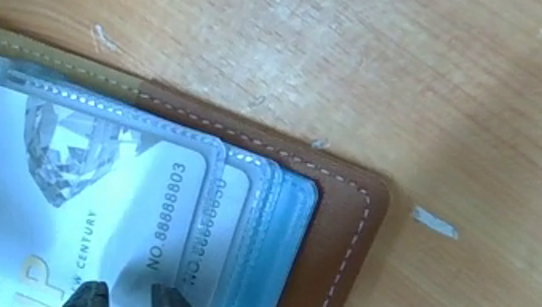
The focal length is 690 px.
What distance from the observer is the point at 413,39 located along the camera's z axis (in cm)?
13.3

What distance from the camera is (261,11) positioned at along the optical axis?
14.0 centimetres

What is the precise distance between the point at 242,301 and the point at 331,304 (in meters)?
0.02

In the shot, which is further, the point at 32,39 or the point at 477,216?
the point at 32,39

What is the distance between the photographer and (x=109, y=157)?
14.3 cm

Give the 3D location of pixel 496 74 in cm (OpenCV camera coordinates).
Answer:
(3.8, -1.3, 12.9)

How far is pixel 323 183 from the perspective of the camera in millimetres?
142

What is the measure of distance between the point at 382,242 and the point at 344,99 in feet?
0.10

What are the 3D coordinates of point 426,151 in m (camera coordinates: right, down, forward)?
(0.028, 0.000, 0.135)

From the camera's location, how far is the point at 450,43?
131 mm

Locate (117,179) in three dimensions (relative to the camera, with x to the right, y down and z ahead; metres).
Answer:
(-0.033, 0.006, 0.143)

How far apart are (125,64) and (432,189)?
6.9cm

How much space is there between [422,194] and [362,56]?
0.093 ft

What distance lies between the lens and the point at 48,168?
0.15 m

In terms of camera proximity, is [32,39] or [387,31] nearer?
[387,31]

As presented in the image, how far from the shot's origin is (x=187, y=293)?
14.5 cm

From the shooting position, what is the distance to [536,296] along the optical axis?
13.4 centimetres

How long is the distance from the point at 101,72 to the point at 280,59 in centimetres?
4.1

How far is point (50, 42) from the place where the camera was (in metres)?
0.16

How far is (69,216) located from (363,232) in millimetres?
62
